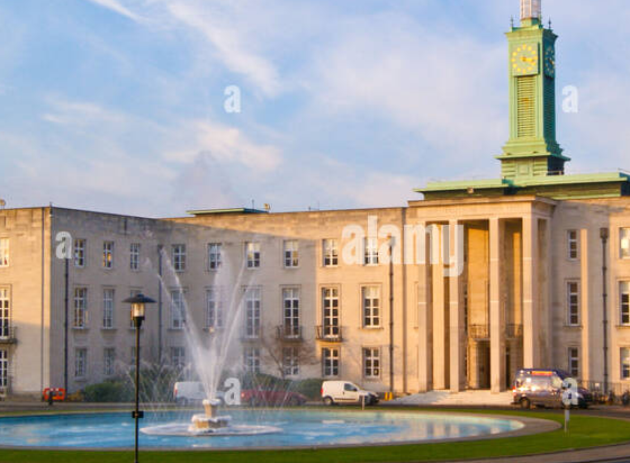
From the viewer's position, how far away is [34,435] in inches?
1837

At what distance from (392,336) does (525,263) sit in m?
11.0

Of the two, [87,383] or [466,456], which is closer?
[466,456]

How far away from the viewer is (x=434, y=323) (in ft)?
253

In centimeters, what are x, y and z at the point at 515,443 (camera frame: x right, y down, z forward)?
(661, 698, 3825)

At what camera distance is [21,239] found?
262ft

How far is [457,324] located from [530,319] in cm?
545

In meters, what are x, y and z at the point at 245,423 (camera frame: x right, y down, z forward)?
(-3.03, 8.44, 51.91)

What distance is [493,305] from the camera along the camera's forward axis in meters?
74.4

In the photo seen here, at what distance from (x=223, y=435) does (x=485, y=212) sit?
114ft

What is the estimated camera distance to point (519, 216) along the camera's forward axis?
73.3 m

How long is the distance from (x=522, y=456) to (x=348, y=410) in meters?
28.5

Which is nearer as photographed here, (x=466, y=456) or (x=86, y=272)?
(x=466, y=456)

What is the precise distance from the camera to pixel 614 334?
72.4 metres

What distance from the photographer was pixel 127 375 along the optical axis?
80290 millimetres

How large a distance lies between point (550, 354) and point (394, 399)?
10621 millimetres

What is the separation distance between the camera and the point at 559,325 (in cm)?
7476

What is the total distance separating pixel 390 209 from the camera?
79.3 m

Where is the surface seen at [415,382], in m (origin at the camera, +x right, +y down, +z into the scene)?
(6.67, 10.02, 77.58)

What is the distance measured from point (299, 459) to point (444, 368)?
4443 centimetres
